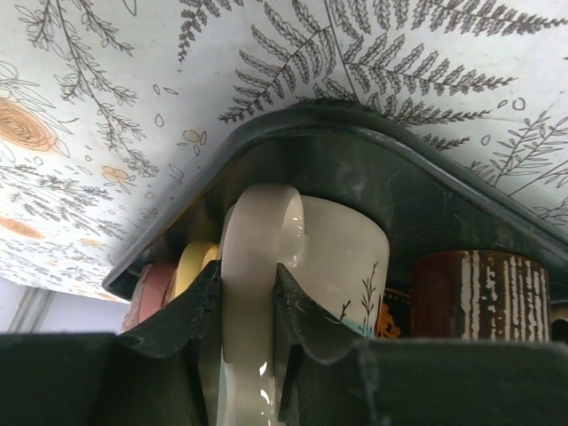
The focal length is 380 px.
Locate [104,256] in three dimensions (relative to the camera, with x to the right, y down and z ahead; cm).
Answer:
(-16.5, 3.9, 33.6)

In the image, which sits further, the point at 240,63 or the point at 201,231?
the point at 201,231

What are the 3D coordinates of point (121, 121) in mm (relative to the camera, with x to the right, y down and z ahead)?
(-68, -38, 155)

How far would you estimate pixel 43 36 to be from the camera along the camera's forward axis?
0.121m

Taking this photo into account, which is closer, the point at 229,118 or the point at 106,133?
the point at 229,118

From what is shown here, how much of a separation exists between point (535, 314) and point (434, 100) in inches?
4.90

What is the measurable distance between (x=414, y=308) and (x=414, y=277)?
1.7cm

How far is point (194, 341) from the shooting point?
0.070 meters

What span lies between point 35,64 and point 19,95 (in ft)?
0.085

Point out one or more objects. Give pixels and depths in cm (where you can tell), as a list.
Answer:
- pink cup [149,291]: 29.2 cm
- thin plant drawing [368,297]: 17.1 cm
- pale yellow cup [191,262]
- black plastic tray [408,177]: 15.2 cm

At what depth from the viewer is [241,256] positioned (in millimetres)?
124

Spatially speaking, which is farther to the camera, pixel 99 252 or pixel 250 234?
pixel 99 252

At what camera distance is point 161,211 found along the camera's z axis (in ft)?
0.745

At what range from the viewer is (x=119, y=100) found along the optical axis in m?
0.144

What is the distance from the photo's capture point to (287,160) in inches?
5.84

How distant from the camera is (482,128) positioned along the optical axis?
127 mm

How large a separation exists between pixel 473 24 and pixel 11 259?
0.508m

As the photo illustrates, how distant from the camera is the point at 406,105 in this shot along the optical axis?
0.123 metres
